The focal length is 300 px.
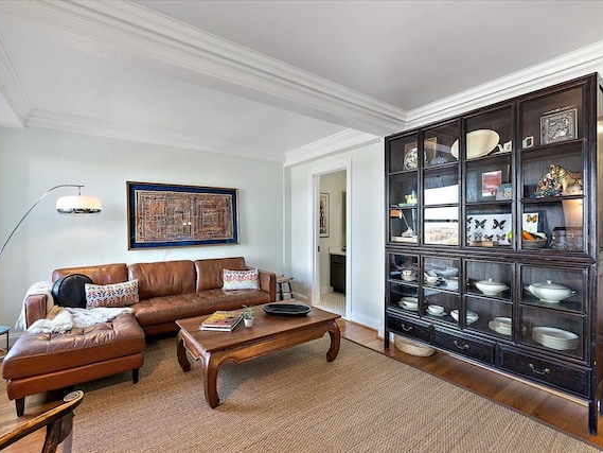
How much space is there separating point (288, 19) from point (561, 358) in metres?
2.84

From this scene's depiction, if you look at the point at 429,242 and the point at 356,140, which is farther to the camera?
the point at 356,140

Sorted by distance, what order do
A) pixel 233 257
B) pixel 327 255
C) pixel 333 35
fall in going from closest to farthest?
pixel 333 35 → pixel 233 257 → pixel 327 255

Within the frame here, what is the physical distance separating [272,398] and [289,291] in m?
2.73

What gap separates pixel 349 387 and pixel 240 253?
2.89m

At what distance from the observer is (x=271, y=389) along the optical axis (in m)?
2.38

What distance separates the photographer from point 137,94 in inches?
110

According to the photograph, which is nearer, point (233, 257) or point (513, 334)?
point (513, 334)

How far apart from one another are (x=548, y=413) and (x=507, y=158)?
1892mm

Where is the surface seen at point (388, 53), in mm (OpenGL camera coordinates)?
(607, 1214, -2129)

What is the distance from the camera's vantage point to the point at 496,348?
244 centimetres

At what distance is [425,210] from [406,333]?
1259 millimetres

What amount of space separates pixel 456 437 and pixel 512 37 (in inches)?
101

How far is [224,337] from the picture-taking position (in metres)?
2.29

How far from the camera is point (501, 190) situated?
98.5 inches

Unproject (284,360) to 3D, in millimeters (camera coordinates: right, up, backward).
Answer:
(-168, -1292, -2903)

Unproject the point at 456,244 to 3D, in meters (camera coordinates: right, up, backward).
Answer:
(1.39, -0.16, -2.76)

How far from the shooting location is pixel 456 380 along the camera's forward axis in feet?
8.55

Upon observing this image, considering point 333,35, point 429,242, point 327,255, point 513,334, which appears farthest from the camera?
point 327,255

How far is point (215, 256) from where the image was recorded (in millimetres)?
4566

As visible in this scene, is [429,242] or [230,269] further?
[230,269]

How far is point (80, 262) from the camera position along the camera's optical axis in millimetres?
3537

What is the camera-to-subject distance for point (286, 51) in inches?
82.2
